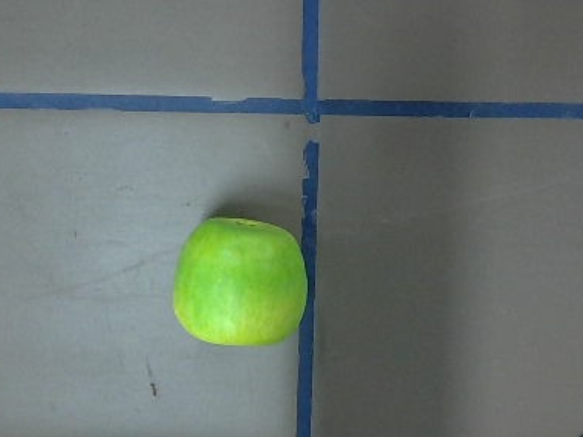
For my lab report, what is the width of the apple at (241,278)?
8 cm.
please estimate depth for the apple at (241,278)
41 cm.
